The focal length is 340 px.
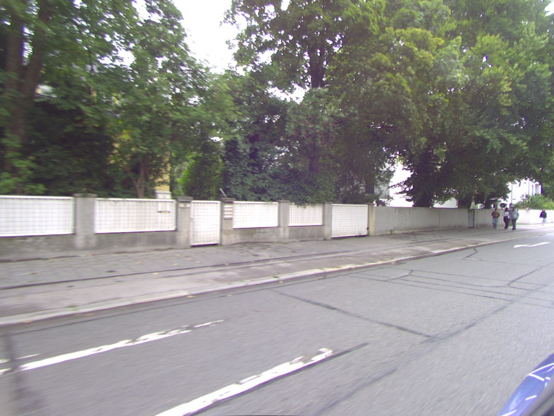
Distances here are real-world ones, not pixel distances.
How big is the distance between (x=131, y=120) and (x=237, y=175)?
14.8 feet

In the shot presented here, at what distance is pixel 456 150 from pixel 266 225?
42.9ft

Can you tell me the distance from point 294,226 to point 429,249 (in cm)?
525

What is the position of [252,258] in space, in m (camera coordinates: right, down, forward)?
(-0.68, 1.35, 9.48)

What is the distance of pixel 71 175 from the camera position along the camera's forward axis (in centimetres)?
859

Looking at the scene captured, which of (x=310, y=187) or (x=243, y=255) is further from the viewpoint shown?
(x=310, y=187)

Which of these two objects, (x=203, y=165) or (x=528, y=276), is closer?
(x=528, y=276)

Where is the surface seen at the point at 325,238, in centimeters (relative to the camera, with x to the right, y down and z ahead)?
(206, 125, 1485)

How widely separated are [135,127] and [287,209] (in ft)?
21.4

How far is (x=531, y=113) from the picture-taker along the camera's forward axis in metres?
20.5

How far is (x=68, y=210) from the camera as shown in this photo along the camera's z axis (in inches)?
335

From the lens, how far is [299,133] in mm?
12556

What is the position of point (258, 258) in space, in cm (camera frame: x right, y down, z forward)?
(-52, 135, 949)

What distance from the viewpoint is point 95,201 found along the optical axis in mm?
8757

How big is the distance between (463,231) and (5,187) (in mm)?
22730

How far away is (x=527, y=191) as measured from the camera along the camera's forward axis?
155 feet

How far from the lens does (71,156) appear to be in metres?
8.67

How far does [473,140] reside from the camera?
1751 centimetres

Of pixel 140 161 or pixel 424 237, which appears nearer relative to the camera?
pixel 140 161

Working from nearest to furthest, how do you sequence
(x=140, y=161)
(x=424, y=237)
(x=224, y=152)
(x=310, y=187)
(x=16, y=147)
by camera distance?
(x=16, y=147)
(x=140, y=161)
(x=224, y=152)
(x=310, y=187)
(x=424, y=237)

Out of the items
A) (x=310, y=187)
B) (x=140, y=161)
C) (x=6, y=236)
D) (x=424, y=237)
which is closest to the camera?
(x=6, y=236)

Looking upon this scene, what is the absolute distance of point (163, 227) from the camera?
10.2m

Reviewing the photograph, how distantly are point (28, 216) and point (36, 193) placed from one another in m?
0.58
